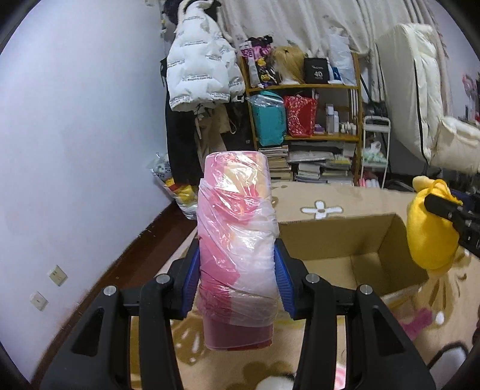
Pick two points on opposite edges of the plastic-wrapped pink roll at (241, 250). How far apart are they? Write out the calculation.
Physical span ≈ 4.2 cm
Edge pixels: (200, 250), (273, 250)
Apparent span = 273 - 200 = 73 px
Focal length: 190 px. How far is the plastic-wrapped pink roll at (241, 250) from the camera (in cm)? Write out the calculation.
Depth = focal length · physical span / apparent span = 190 · 4.2 / 73 = 10.9 cm
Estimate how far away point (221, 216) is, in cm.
10.9
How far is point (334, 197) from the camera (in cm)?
49.4
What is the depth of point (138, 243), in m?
1.036
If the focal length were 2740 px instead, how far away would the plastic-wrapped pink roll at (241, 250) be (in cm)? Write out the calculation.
Depth = focal length · physical span / apparent span = 2740 · 4.2 / 73 = 157.6 cm
